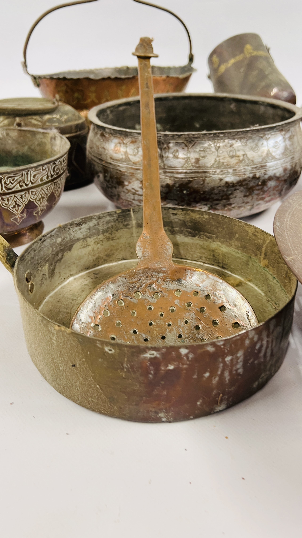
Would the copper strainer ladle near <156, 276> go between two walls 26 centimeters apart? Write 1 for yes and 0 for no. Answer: 1
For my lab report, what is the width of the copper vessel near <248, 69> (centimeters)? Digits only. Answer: 10.7
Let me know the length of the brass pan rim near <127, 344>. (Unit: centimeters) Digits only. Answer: 24.1
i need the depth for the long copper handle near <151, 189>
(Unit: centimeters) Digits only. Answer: 82.0
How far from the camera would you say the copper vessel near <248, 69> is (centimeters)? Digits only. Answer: 128.8
